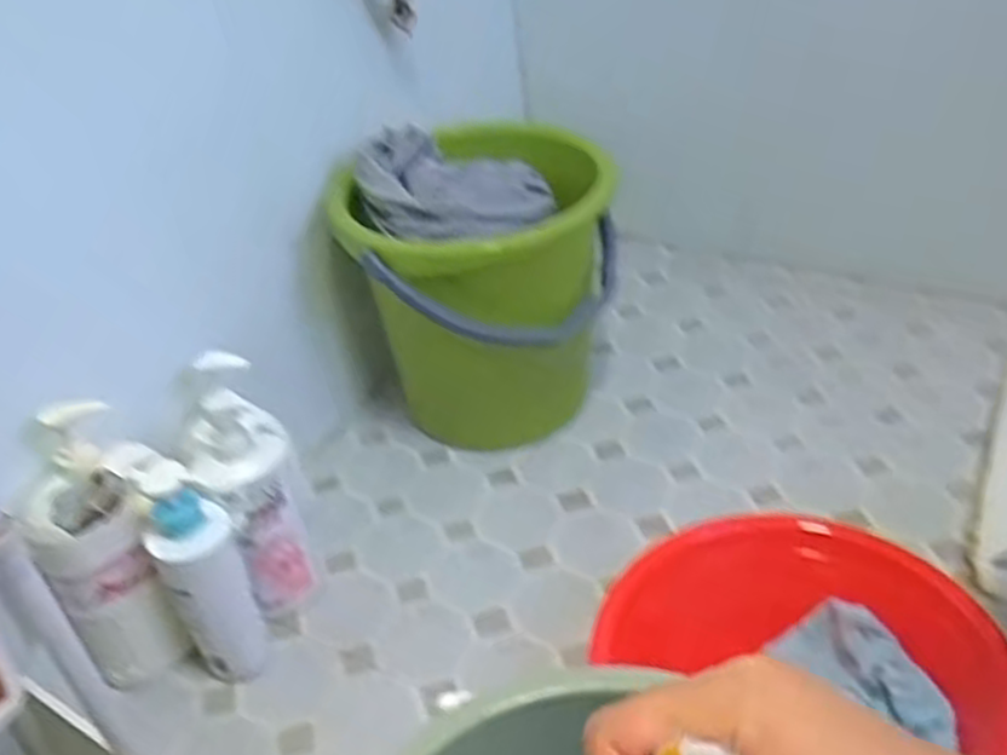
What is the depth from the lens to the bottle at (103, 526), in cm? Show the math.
Edge pixels: (42, 408), (149, 679)
Physical span across the line of sight ≈ 26.5 cm
Apparent span = sqrt((149 - 42)^2 + (679 - 408)^2) = 291 px
Focal length ≈ 930 px
Distance = focal length * physical span / apparent span = 930 * 26.5 / 291 = 84.7 cm
